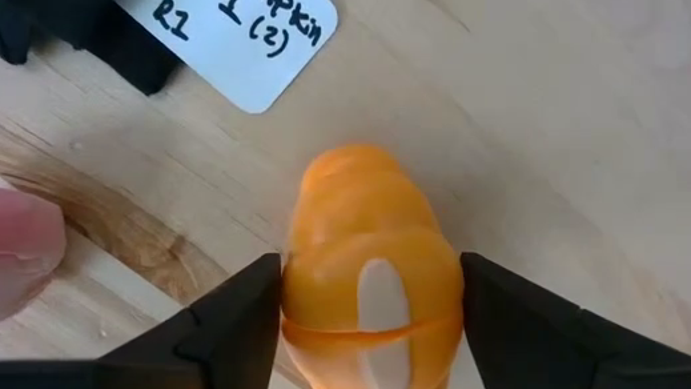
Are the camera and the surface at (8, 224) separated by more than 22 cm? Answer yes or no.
No.
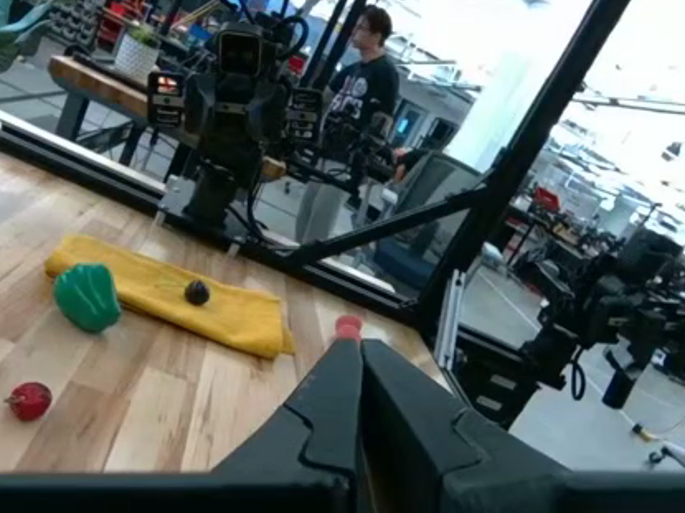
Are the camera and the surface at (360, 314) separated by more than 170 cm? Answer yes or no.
No.
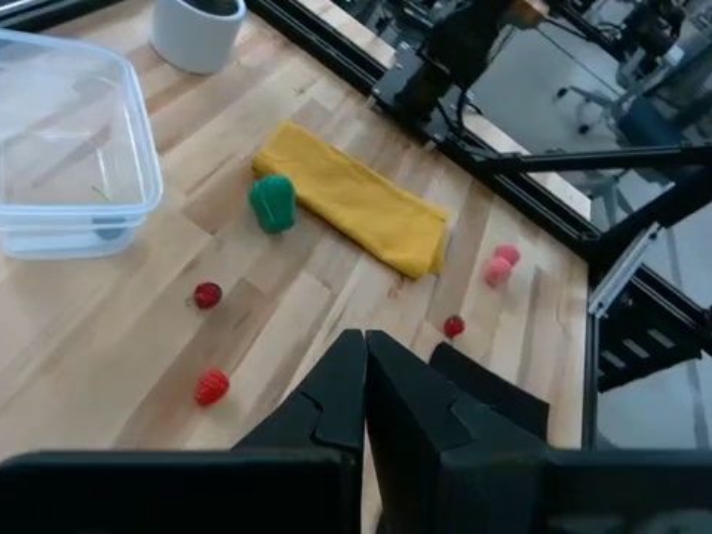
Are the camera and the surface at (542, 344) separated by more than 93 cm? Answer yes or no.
No.
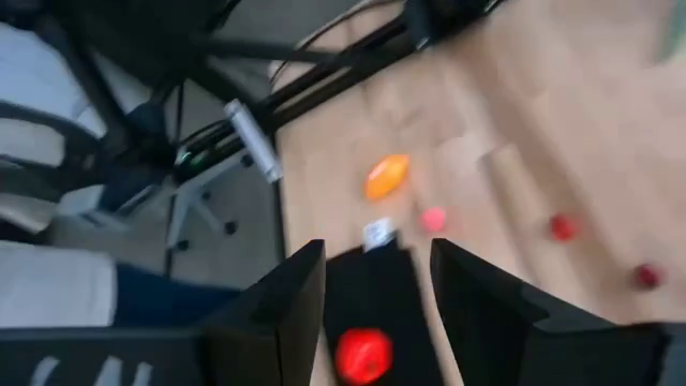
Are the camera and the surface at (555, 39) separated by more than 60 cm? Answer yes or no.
No.
